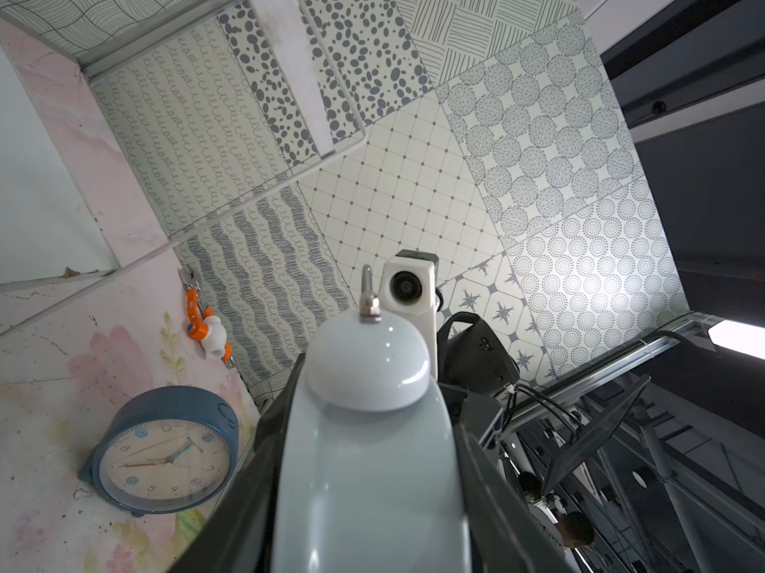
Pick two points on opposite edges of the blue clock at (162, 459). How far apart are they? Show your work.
Real span: about 13.3 cm
Endpoints: (131, 511), (206, 391)
Span in pixels = sqrt((206 - 131)^2 + (511 - 391)^2) = 142 px
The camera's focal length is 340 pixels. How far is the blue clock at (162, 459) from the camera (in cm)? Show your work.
Distance = focal length * real span / span in pixels = 340 * 13.3 / 142 = 31.8 cm
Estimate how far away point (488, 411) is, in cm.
19.2
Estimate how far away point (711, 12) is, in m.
1.927
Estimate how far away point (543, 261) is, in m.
0.743
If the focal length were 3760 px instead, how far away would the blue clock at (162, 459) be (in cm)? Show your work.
Distance = focal length * real span / span in pixels = 3760 * 13.3 / 142 = 352.2 cm
